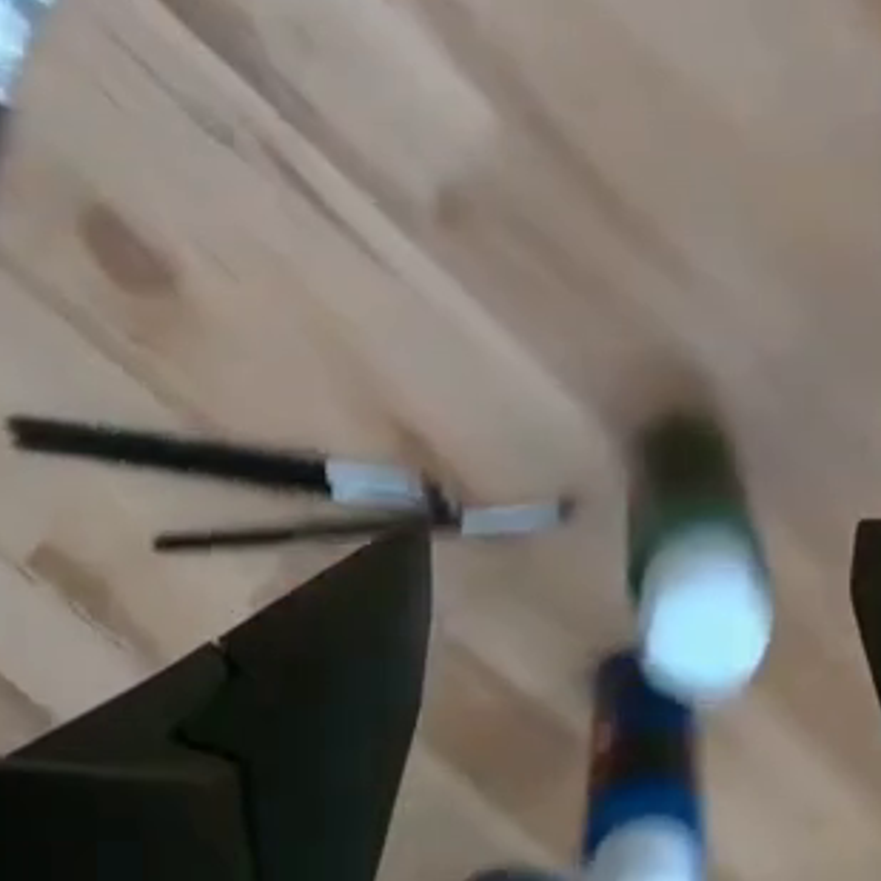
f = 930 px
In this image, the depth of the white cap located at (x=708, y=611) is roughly 19 cm.
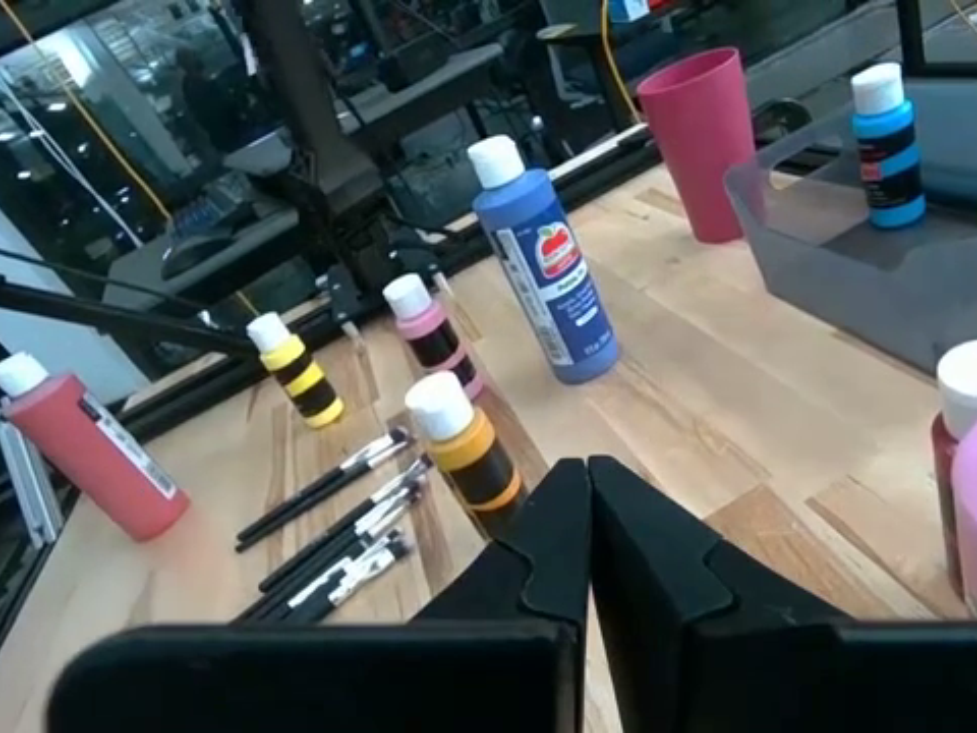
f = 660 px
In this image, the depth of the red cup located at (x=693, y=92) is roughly 46 cm.
